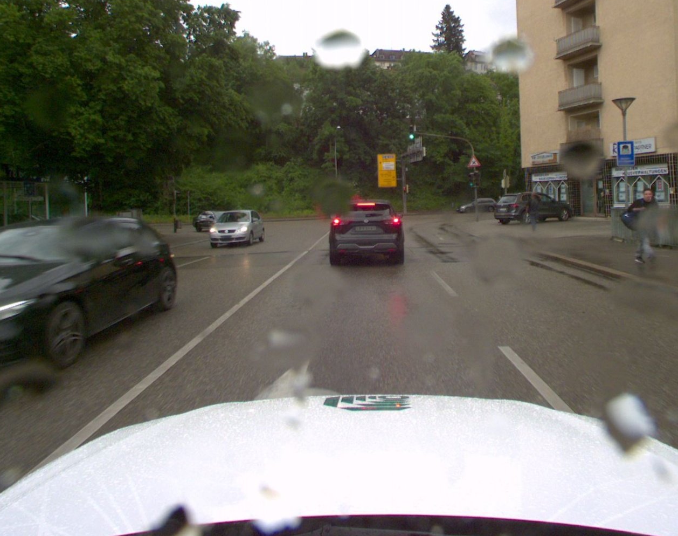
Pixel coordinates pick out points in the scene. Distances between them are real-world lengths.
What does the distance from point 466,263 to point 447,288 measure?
3.76 m

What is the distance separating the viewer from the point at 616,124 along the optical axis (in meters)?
24.7

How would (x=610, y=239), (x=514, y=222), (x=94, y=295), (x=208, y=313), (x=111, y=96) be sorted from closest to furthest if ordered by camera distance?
(x=94, y=295) → (x=208, y=313) → (x=610, y=239) → (x=111, y=96) → (x=514, y=222)

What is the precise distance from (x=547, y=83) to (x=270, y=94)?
42971mm

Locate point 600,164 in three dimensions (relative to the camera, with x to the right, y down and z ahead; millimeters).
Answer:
(13525, -5253, 26057)

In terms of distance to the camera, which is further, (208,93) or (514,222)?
(514,222)

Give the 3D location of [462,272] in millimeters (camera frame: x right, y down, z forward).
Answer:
(2596, 76, 11023)

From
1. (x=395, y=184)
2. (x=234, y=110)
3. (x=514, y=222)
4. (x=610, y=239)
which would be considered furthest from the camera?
(x=395, y=184)

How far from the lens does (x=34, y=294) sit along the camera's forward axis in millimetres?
5209

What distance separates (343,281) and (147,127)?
16.5m

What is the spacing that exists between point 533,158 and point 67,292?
3008 centimetres

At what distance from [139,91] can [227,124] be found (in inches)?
233

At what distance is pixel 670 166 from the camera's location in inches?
879

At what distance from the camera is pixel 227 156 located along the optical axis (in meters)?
26.3

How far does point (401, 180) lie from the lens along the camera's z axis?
6464 cm

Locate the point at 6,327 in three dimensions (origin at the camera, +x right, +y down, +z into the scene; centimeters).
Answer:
(-308, 51, 510)

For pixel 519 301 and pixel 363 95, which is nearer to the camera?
pixel 519 301

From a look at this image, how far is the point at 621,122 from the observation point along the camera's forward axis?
24.4m

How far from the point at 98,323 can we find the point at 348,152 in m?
59.9

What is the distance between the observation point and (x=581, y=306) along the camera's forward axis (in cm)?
731

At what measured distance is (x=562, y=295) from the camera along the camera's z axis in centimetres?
821

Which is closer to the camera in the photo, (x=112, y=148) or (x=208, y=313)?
(x=208, y=313)

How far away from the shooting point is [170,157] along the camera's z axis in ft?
87.1
